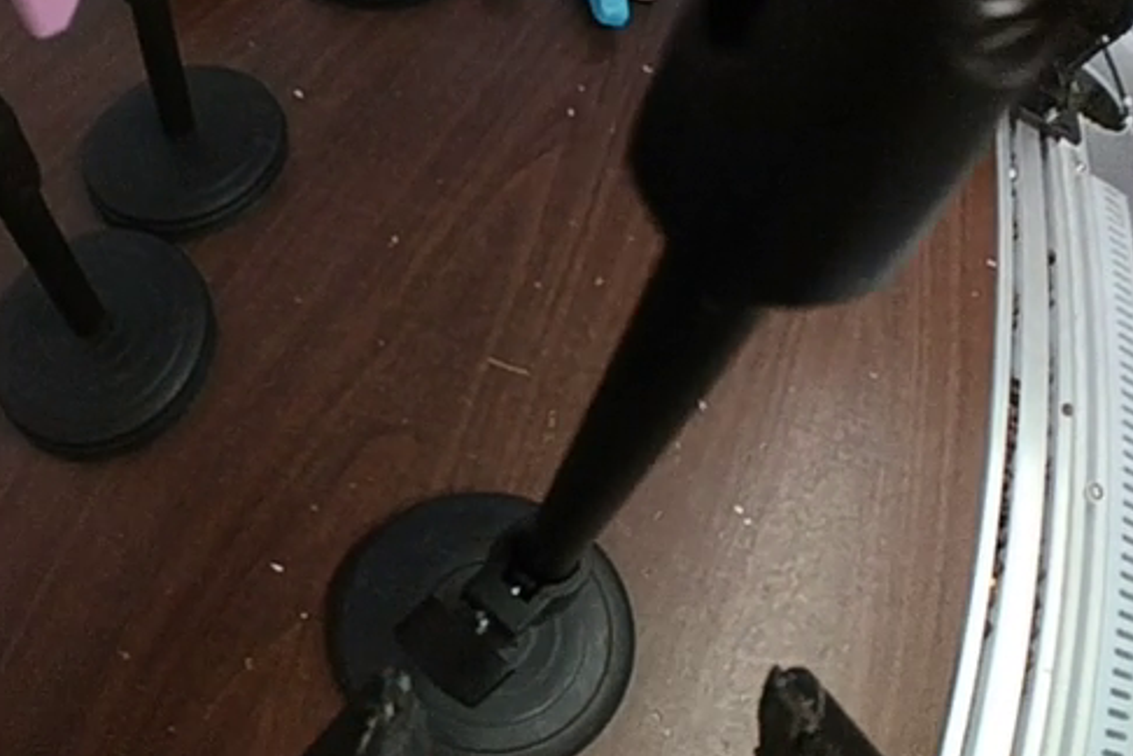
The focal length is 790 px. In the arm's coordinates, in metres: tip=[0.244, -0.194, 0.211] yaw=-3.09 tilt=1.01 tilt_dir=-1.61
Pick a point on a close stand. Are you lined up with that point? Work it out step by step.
Close stand: pixel (514, 638)
Where the gripper would land if it went straight down: (514, 738)
Error right in the image ≈ -0.008 m
Error up in the image ≈ 0.017 m
Image right, in the arm's axes = (cos(yaw), sin(yaw)) = (cos(-3.09), sin(-3.09)) = (-0.999, -0.052)
Image up, in the arm's axes = (-sin(yaw), cos(yaw)) = (0.052, -0.999)
Move = error right · image right + error up · image up = -0.008 · (-0.999, -0.052) + 0.017 · (0.052, -0.999) = (0.009, -0.017) m
Goal = tip + move = (0.244, -0.194) + (0.009, -0.017) = (0.253, -0.211) m
Length of the move = √(0.009² + (-0.017)²) = 0.019 m
Lined up (within 0.02 m)? 0.019 < 0.02, so yes
